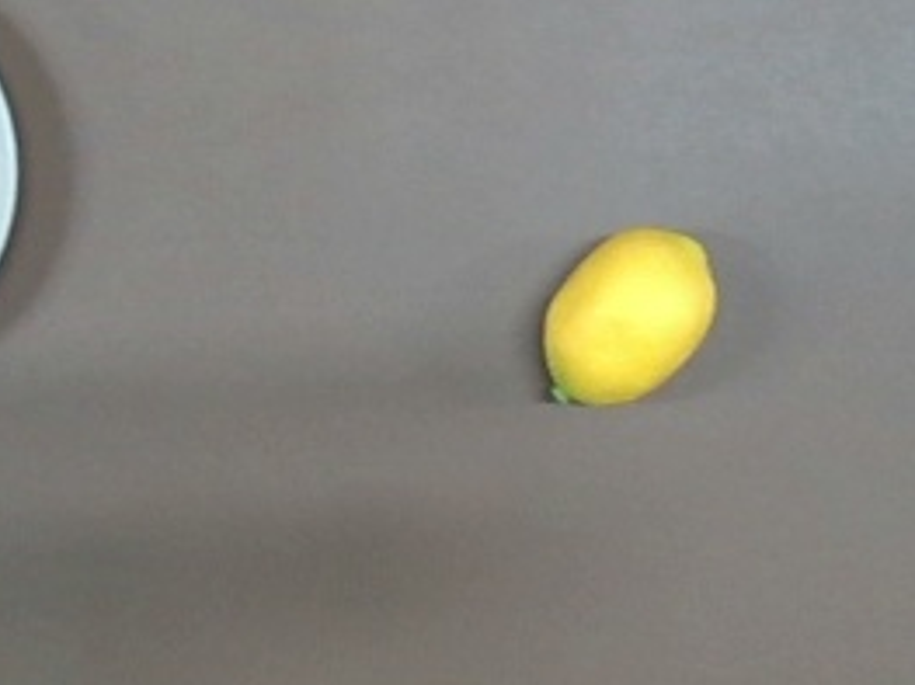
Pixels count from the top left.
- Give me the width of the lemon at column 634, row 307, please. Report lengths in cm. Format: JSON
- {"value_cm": 7.2}
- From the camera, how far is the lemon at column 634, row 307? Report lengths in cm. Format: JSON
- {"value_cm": 57.2}
